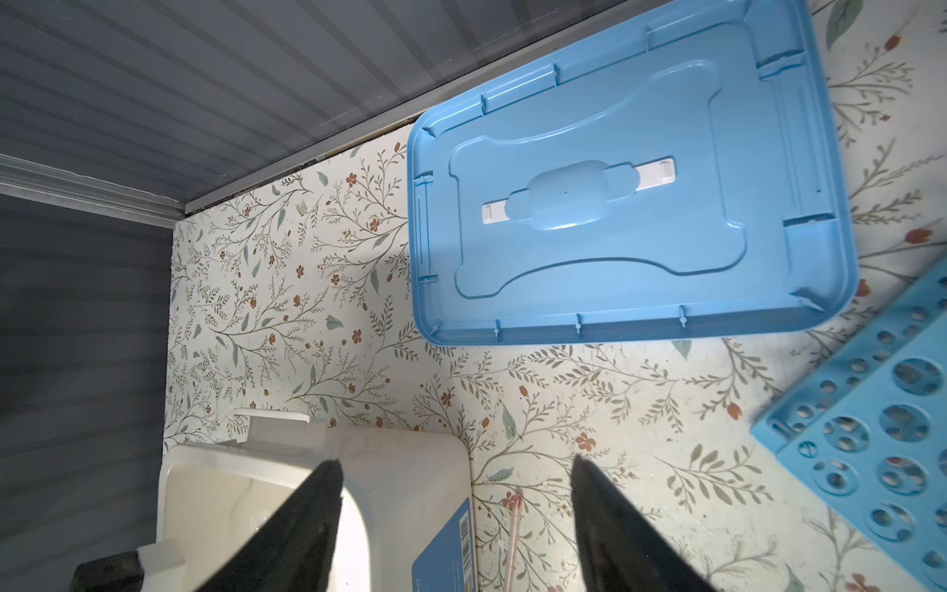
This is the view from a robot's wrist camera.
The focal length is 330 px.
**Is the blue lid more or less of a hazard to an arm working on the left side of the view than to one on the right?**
less

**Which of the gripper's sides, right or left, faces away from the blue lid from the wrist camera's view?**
left

